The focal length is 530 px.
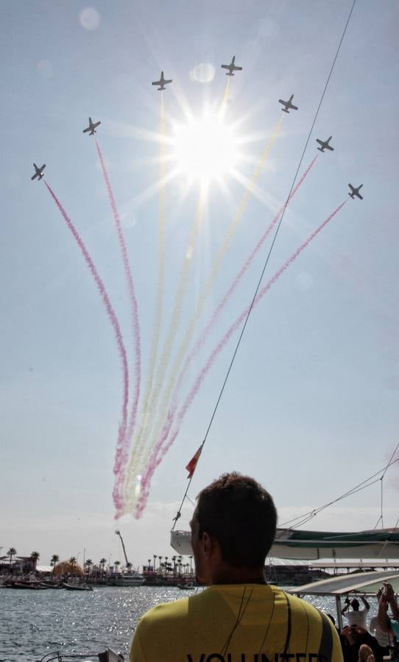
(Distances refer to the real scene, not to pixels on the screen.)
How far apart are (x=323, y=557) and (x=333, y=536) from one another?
998 mm

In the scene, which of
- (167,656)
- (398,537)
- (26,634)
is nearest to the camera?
(167,656)

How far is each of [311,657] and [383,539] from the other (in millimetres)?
21667

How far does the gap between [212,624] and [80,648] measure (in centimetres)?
4799

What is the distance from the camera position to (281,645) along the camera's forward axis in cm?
228

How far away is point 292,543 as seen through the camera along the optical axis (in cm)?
2166

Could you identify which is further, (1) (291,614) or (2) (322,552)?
(2) (322,552)

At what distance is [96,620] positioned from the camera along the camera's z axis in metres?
72.4

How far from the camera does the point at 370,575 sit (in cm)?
1387

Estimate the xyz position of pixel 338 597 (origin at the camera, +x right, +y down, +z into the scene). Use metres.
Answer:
(3.67, 7.07, 14.06)

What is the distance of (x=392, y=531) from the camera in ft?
71.7

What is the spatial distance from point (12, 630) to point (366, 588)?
53306 mm

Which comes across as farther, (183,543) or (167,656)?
(183,543)

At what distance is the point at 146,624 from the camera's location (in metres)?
2.25

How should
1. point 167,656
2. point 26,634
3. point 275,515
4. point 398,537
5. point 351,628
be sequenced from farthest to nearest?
point 26,634
point 398,537
point 351,628
point 275,515
point 167,656

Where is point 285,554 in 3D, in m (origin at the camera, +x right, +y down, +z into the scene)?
(3.53, 9.20, 21.88)

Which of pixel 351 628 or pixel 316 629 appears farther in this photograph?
pixel 351 628

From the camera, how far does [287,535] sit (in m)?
21.7

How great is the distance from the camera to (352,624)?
13914mm

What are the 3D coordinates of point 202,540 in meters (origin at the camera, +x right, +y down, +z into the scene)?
(0.02, 1.00, 2.54)

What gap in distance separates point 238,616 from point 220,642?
4.9 inches

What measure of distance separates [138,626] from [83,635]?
59131 millimetres

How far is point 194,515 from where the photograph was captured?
8.57ft
